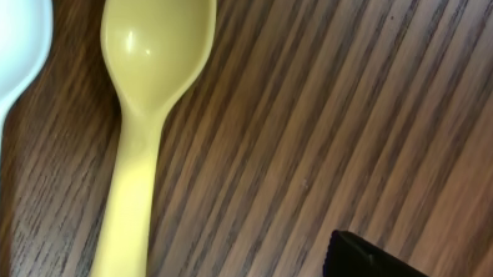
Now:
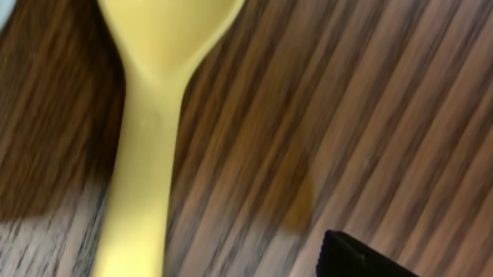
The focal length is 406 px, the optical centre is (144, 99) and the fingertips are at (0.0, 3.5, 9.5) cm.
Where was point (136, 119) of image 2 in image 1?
[128, 143]
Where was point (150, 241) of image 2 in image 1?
[137, 241]
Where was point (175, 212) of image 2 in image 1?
[158, 219]
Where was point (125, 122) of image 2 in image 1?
[120, 145]
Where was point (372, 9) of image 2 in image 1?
[302, 68]
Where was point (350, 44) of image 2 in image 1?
[287, 93]
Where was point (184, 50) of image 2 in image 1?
[162, 95]
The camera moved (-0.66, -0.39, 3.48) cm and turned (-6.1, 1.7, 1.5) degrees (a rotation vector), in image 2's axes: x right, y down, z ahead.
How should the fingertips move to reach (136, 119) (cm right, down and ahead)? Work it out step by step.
Match in image 1: (128, 143)
Lens distortion: small
Without the rotation = (128, 143) rotated by (6.1, -1.7, -1.5) degrees = (117, 100)
Disparity in x = 117 − 136 = -19 px
Pixels from centre = 117 − 144 = -27 px
Depth = (focal length × move right − pixels from centre × move ahead) ÷ disparity = (406 × (-0.66) − (-27) × 3.48) ÷ (-19) = (-267.96 − (-93.96)) ÷ (-19) = -174 ÷ (-19) = 9.2 cm
Right of the camera = (x − centre x) × depth ÷ focal length = (136 − 144) × 9.2 ÷ 406 = -0.2 cm
Down from the camera = (y − centre y) × depth ÷ focal length = (119 − 99) × 9.2 ÷ 406 = 0.5 cm
Offset = (right, down, depth) − fingertips = (-0.2, 0.5, 9.2) − (0.0, 3.5, 9.5) = (-0.2, -3.0, -0.3) cm
Would the fingertips close on that exact spot? no
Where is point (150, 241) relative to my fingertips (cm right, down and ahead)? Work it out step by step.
Match in image 1: (137, 241)
Lens distortion: small
Without the rotation = (137, 241) rotated by (6.1, -1.7, -1.5) degrees = (128, 194)
Disparity in y = 194 − 241 = -47 px
Pixels from centre = 194 − 99 = 95 px
Depth = (focal length × move down − pixels from centre × move ahead) ÷ disparity = (406 × (-0.39) − 95 × 3.48) ÷ (-47) = (-158.34 − 330.6) ÷ (-47) = -488.94 ÷ (-47) = 10.4 cm
Right of the camera = (x − centre x) × depth ÷ focal length = (150 − 144) × 10.4 ÷ 406 = 0.2 cm
Down from the camera = (y − centre y) × depth ÷ focal length = (241 − 99) × 10.4 ÷ 406 = 3.6 cm
Offset = (right, down, depth) − fingertips = (0.2, 3.6, 10.4) − (0.0, 3.5, 9.5) = (0.2, 0.1, 0.9) cm
Would the fingertips close on that exact spot? maybe
